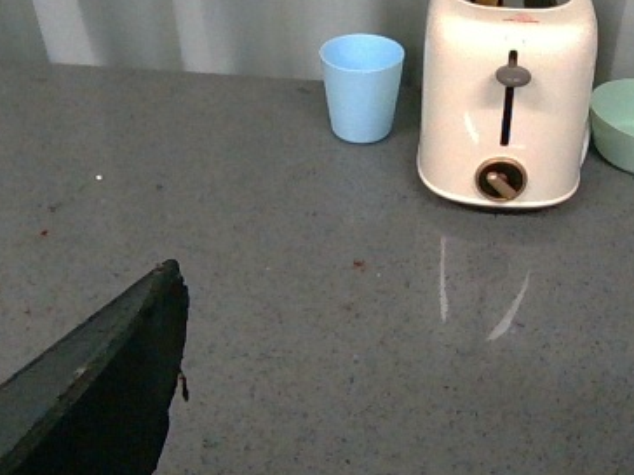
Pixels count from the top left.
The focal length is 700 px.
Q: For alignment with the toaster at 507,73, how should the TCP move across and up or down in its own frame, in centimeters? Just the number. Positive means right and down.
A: [6.0, 13.0]
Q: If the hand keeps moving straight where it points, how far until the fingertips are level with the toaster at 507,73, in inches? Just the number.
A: 14.2
